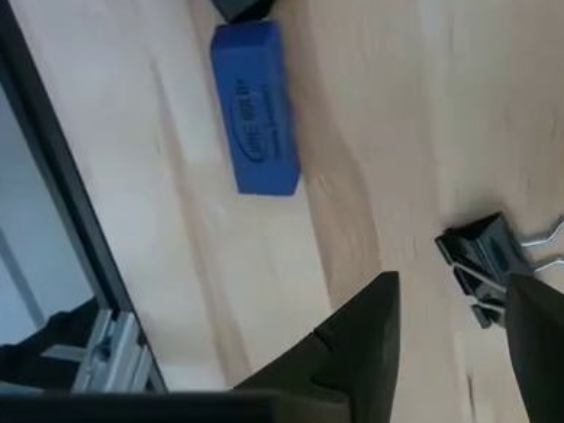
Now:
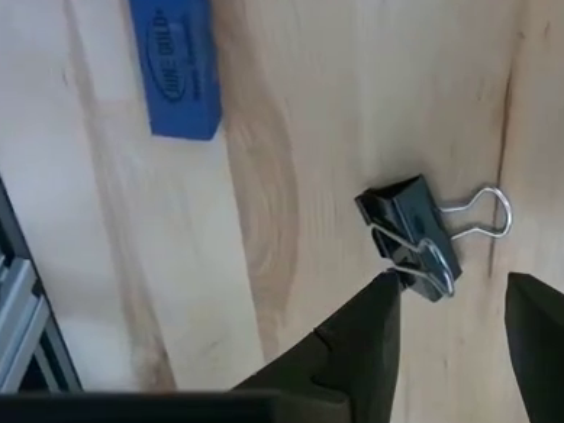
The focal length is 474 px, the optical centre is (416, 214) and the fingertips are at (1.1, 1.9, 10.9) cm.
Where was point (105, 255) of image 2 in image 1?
[198, 303]
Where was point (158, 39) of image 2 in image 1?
[241, 107]
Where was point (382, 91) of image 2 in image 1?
[455, 135]
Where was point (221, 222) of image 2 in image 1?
[305, 269]
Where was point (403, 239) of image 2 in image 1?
[485, 276]
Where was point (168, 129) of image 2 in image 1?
[254, 187]
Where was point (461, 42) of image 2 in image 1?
[533, 81]
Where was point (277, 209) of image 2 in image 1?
[358, 253]
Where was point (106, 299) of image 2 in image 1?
[202, 346]
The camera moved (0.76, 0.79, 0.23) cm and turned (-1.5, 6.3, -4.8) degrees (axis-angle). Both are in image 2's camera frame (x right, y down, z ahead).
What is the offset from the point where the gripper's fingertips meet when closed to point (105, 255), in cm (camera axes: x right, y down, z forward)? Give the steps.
Match in image 1: (198, 303)
Lens distortion: small, but the point shifts too little to triangulate reliably
Depth by eye: about 17.5 cm
Right of the camera = (x - centre x) * depth / focal length = (105 - 416) * 17.5 / 474 = -11.5 cm
Down from the camera = (y - centre y) * depth / focal length = (255 - 214) * 17.5 / 474 = 1.5 cm
Offset = (right, down, depth) - fingertips = (-11.5, 1.5, 17.5) - (1.1, 1.9, 10.9) = (-12.6, -0.4, 6.6) cm
Between the fingers? no
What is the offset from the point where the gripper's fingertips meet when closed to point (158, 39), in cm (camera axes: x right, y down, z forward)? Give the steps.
Match in image 1: (241, 107)
Lens distortion: small
With the camera's turn undone = (241, 107) rotated by (1.5, -6.3, 4.8) degrees = (188, 71)
Parallax in y = 71 - 39 = 32 px
Pixels from centre = 71 - 214 = -143 px
Depth = (focal length * move down - pixels from centre * move ahead) / parallax = (474 * 0.79 - (-143) * 0.23) / 32 = (374.46 - (-32.89)) / 32 = 407.35 / 32 = 12.7 cm
Right of the camera = (x - centre x) * depth / focal length = (158 - 416) * 12.7 / 474 = -6.9 cm
Down from the camera = (y - centre y) * depth / focal length = (39 - 214) * 12.7 / 474 = -4.7 cm
Offset = (right, down, depth) - fingertips = (-6.9, -4.7, 12.7) - (1.1, 1.9, 10.9) = (-8.0, -6.6, 1.8) cm
Between the fingers? no
